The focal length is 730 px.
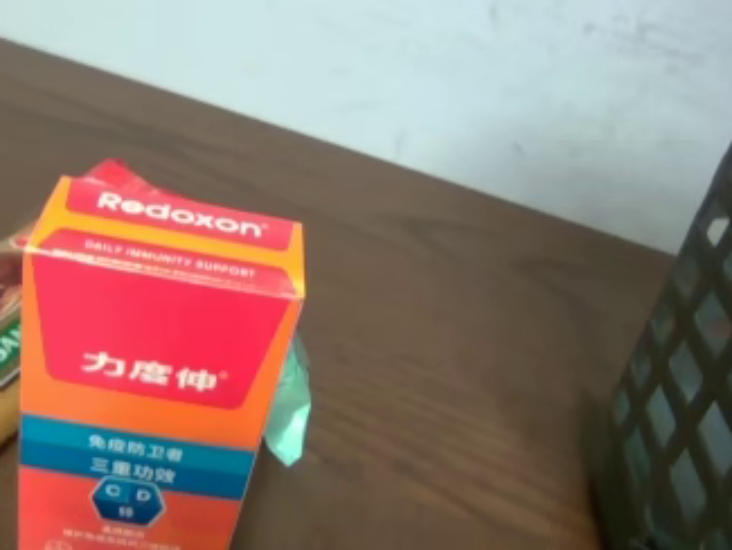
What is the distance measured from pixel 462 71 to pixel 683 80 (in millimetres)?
156

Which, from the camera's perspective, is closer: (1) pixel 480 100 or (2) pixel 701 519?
(2) pixel 701 519

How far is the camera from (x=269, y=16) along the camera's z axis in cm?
59.4

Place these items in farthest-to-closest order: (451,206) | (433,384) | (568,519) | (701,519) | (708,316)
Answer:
(451,206)
(433,384)
(568,519)
(708,316)
(701,519)

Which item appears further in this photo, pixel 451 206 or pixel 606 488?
pixel 451 206

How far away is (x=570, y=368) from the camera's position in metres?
0.451

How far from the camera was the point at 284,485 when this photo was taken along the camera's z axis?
311 mm

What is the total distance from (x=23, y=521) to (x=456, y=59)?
1.565 ft

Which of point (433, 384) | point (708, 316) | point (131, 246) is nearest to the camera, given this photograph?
point (131, 246)

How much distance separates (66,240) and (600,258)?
0.486 metres

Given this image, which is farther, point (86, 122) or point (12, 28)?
point (12, 28)

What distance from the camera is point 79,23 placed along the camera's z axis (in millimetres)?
619

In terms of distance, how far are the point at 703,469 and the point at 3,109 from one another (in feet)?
1.663

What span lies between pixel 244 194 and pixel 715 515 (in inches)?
14.08

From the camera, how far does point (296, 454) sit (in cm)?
32.5

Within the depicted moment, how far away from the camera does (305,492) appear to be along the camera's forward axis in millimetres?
313

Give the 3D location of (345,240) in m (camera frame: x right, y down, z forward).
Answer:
(-0.016, -0.023, 0.504)

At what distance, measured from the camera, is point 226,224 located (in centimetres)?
19.3

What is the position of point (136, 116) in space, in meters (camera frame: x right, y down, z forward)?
(-0.186, -0.128, 0.578)

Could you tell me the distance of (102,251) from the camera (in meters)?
0.168

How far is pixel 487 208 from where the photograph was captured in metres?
0.607

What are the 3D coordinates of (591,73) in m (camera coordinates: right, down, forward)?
(0.163, -0.148, 0.577)

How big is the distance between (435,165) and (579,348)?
0.221m
